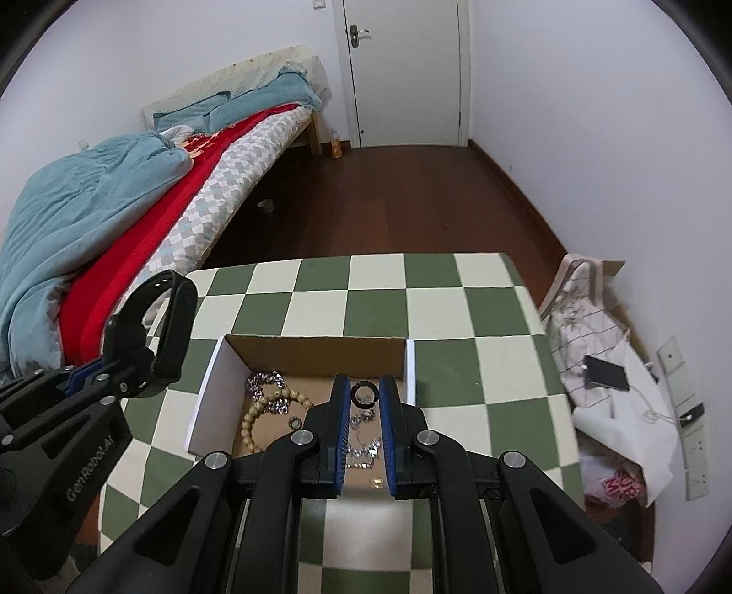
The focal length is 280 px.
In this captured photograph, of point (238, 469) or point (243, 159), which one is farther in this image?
point (243, 159)

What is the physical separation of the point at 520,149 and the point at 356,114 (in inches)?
48.09

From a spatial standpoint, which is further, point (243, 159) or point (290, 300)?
point (243, 159)

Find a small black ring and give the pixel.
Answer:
(364, 394)

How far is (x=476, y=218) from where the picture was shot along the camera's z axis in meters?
1.221

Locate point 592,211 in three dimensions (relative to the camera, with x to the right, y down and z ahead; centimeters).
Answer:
(80.8, -35.1, 71.1)

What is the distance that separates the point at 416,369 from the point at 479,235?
1039 millimetres

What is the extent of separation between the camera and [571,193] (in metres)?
0.815

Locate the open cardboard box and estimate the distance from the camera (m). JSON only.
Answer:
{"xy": [316, 352], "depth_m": 0.254}

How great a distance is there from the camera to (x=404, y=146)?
1.940m

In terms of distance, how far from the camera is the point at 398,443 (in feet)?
0.237

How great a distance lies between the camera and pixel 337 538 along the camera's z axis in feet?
0.604

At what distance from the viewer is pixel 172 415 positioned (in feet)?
0.871

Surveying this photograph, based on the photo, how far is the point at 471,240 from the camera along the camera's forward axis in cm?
111.8

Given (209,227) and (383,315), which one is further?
(209,227)

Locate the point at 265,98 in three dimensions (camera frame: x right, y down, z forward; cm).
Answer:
(-61.9, -132.6, 131.2)

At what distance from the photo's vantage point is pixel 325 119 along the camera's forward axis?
1.750 m

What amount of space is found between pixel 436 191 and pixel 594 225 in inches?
34.58

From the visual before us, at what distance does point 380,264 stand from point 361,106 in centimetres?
192.7
